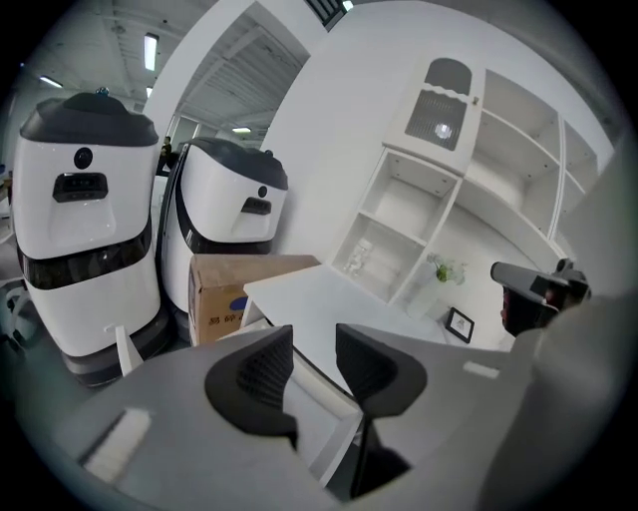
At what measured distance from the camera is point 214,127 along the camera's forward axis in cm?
351.1

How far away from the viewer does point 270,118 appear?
3049 mm

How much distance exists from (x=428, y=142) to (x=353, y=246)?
0.49 m

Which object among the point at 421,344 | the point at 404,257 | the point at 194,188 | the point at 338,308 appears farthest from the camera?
the point at 404,257

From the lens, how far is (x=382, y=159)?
454 mm

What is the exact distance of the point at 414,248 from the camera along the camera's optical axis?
0.62 meters

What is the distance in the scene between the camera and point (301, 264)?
2.277 feet

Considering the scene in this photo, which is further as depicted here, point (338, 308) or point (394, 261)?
point (394, 261)

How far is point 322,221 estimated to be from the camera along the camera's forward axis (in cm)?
89.0

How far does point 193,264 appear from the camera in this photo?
14.95 inches

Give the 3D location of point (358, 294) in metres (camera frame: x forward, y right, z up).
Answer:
(0.483, 0.141, -0.141)

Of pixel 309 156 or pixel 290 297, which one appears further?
pixel 309 156

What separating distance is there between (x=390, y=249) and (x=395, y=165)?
1.232ft

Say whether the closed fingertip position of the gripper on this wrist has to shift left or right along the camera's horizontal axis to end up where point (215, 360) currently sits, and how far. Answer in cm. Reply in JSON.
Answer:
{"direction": "left", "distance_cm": 5.6}

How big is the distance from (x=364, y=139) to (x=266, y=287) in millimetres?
912

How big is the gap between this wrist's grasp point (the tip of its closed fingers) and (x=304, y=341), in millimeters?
168

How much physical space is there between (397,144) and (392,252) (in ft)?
1.51

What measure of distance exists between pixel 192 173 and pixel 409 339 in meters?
0.77

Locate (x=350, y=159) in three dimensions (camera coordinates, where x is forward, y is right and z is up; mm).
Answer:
(771, 197, 540)

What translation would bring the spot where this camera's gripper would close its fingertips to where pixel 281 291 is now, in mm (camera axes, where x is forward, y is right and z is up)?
(226, -88, -37)

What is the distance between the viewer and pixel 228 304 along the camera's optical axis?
42.3 centimetres

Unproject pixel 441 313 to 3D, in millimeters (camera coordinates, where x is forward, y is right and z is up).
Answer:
(552, 581, -284)

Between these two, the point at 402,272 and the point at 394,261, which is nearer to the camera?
the point at 402,272

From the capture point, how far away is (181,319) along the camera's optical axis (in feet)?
2.04

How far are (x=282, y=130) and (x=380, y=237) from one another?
1.17 m

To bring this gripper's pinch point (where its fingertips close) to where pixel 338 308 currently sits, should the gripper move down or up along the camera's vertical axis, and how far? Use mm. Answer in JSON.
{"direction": "down", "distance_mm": 91}

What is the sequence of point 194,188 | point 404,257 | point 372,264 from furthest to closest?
point 372,264
point 404,257
point 194,188
